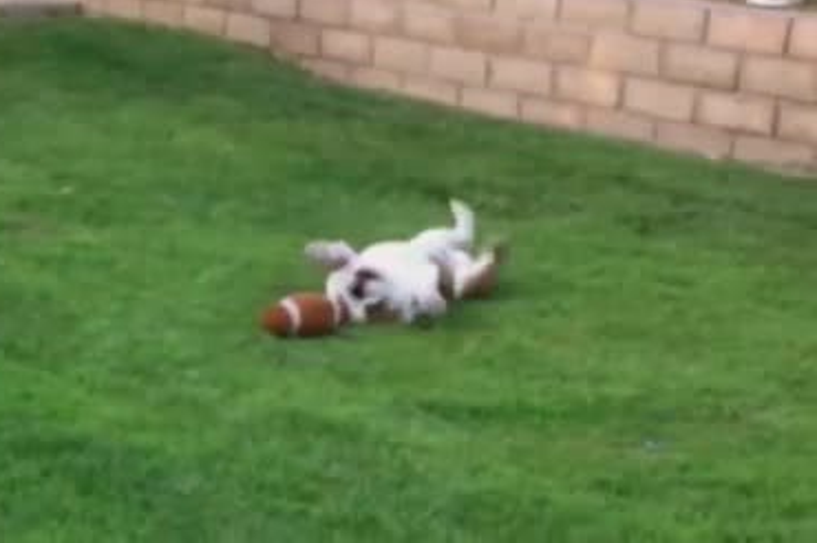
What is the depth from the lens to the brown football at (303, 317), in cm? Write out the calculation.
Opposite edges: (260, 318), (346, 316)
True span across the line of sight ≈ 18.6 cm
Span in the image = √((346 − 260)² + (318 − 316)²) = 86 px
Focal length ≈ 2060 px
Depth = focal length × true span / span in the image = 2060 × 18.6 / 86 = 445.5 cm
